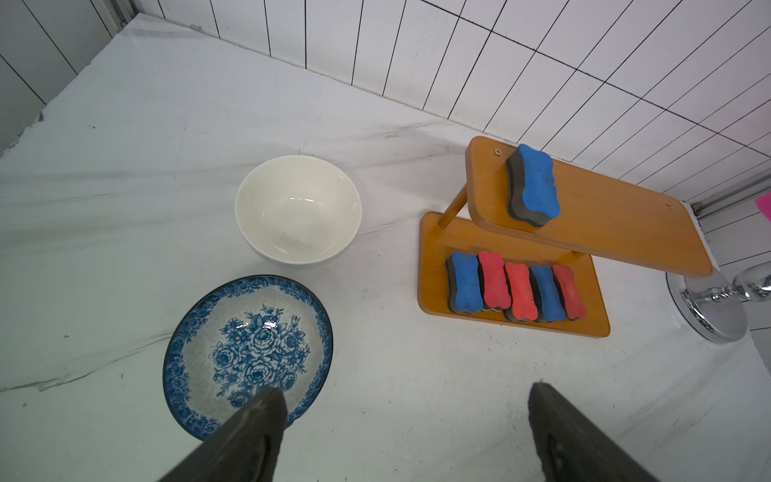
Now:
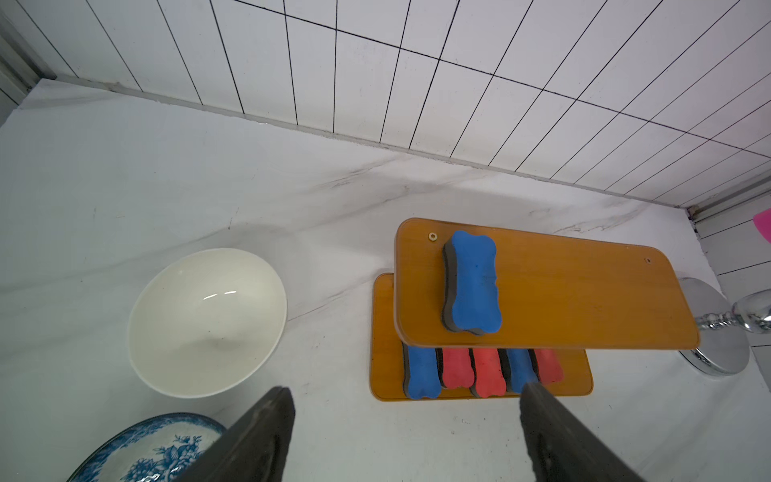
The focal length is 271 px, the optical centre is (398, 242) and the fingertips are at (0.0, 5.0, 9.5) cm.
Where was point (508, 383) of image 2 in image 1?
[540, 311]
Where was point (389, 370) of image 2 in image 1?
[436, 288]
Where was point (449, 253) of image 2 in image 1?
[514, 161]
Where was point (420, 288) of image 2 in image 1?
[490, 186]
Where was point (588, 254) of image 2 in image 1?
[621, 191]
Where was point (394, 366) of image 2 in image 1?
[440, 286]
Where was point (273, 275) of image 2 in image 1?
[350, 185]
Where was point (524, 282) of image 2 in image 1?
[571, 199]
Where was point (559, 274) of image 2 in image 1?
[599, 199]
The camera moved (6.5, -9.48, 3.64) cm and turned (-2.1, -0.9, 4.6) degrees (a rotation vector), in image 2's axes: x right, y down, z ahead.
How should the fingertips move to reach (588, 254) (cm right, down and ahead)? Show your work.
Same point in image 1: (621, 191)
Lens distortion: small
Corrected for the turn = (621, 191) rotated by (2.1, 0.9, -4.6) degrees = (625, 162)
Shift in y = 162 − 254 = -92 px
Pixels from centre = 162 − 242 = -80 px
Depth = (focal length × move down − pixels from centre × move ahead) ÷ shift = (271 × (-9.48) − (-80) × 3.64) ÷ (-92) = (-2569.08 − (-291.2)) ÷ (-92) = -2277.88 ÷ (-92) = 24.8 cm
Right of the camera = (x − centre x) × depth ÷ focal length = (588 − 398) × 24.8 ÷ 271 = 17.4 cm
Down from the camera = (y − centre y) × depth ÷ focal length = (254 − 242) × 24.8 ÷ 271 = 1.1 cm
From the fingertips = (right, down, depth) − fingertips = (17.4, 1.1, 24.8) − (0.0, 5.0, 9.5) = (17.4, -3.9, 15.3) cm
Between the fingers? no
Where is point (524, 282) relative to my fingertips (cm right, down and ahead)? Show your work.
Same point in image 1: (571, 199)
Lens distortion: small
Corrected for the turn = (571, 199) rotated by (2.1, 0.9, -4.6) degrees = (574, 174)
Shift in y = 174 − 282 = -108 px
Pixels from centre = 174 − 242 = -68 px
Depth = (focal length × move down − pixels from centre × move ahead) ÷ shift = (271 × (-9.48) − (-68) × 3.64) ÷ (-108) = (-2569.08 − (-247.52)) ÷ (-108) = -2321.56 ÷ (-108) = 21.5 cm
Right of the camera ≈ 9.9 cm
Down from the camera ≈ 3.0 cm
From the fingertips = (right, down, depth) − fingertips = (9.9, 3.0, 21.5) − (0.0, 5.0, 9.5) = (9.9, -2.0, 12.0) cm
Between the fingers? no
